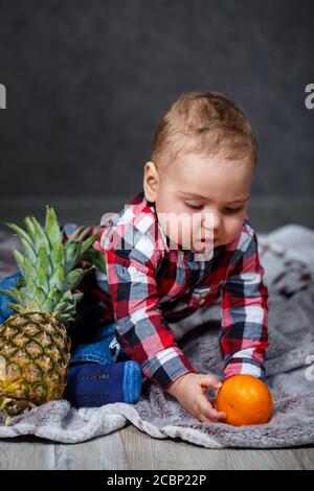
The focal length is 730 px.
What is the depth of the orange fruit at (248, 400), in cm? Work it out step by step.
Edges: (215, 400), (273, 400)
Actual size ≈ 10.9 cm
Size in pixels = 273 − 215 = 58 px
Depth = focal length × actual size ÷ size in pixels = 730 × 10.9 ÷ 58 = 137.2 cm
